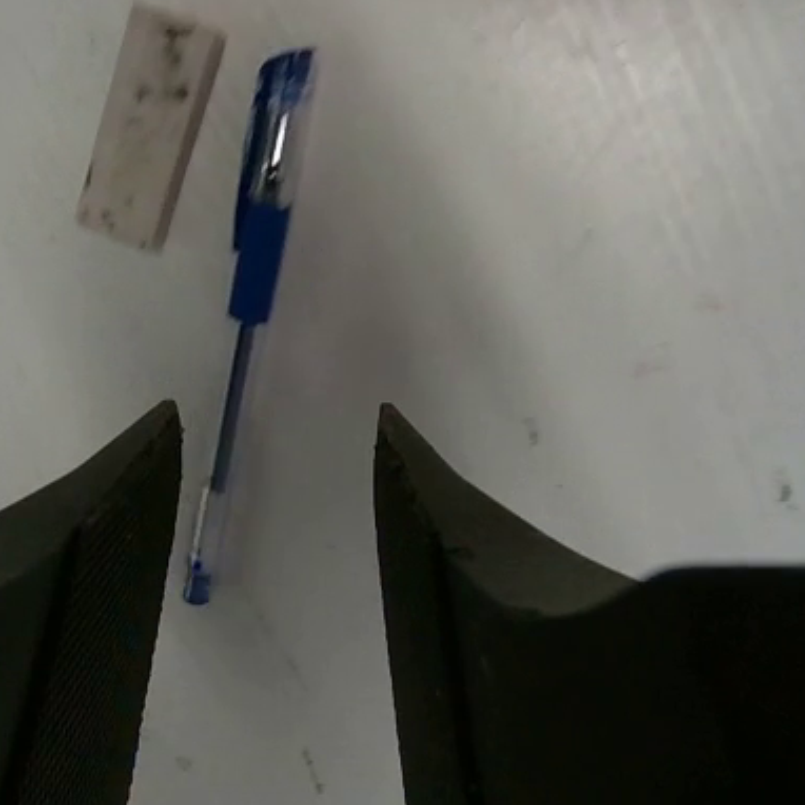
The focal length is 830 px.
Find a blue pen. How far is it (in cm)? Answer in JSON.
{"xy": [283, 93], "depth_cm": 18.9}
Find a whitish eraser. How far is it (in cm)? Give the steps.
Pixel: (171, 53)
Edge pixels: (114, 237), (181, 17)
Size in pixels = sqrt((181 - 114)^2 + (237 - 17)^2) = 230 px
Real size: about 5.3 cm
Depth = focal length * real size / size in pixels = 830 * 5.3 / 230 = 19.1 cm
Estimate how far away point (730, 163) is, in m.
0.181
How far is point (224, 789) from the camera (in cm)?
25.3
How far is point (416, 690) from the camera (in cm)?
8.7
